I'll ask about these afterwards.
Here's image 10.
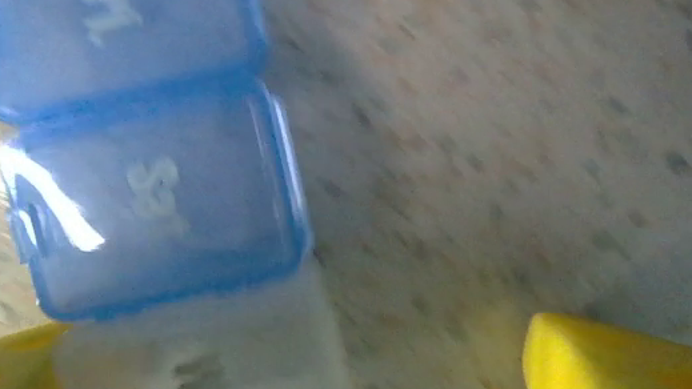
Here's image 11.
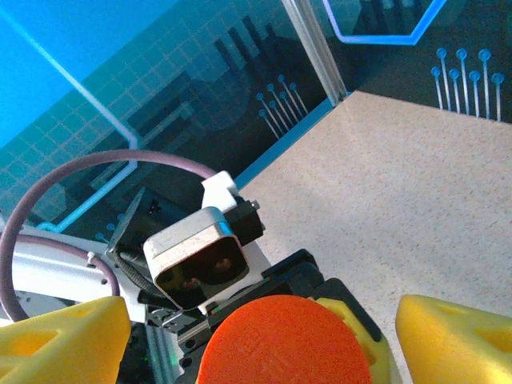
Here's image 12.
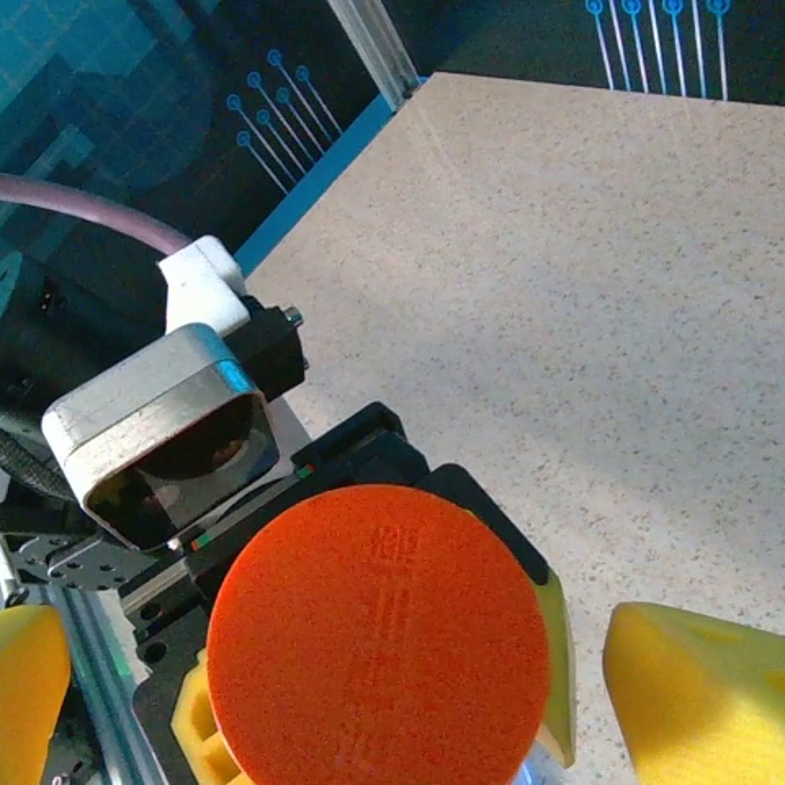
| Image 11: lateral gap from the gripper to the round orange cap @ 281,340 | 0.6cm right |
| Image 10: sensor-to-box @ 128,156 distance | 7.6cm |
